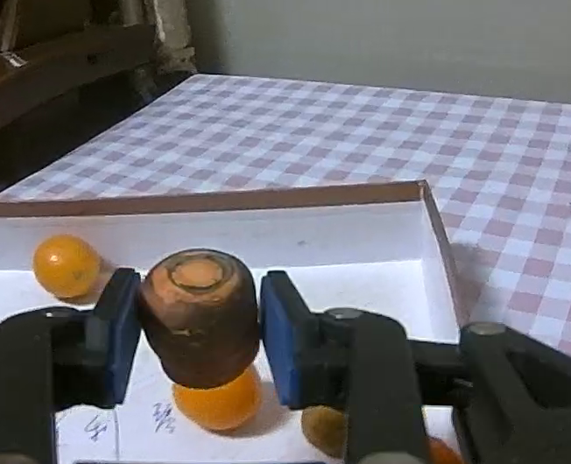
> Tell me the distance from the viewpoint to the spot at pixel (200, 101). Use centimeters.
59.5 centimeters
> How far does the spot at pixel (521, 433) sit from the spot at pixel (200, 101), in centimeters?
55.6 centimeters
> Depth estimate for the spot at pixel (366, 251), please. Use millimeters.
327 millimeters
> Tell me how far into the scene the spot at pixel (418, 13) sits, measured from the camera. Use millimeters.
559 millimeters
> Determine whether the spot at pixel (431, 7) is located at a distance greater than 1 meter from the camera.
no
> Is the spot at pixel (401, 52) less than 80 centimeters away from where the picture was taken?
yes
